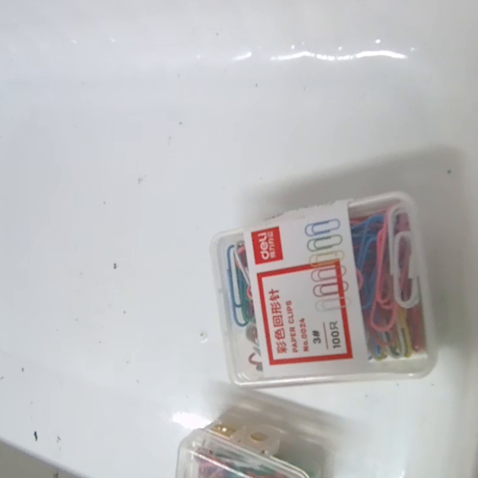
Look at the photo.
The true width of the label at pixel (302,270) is 1.4 in.
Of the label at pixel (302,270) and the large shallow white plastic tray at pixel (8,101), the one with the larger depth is the large shallow white plastic tray.
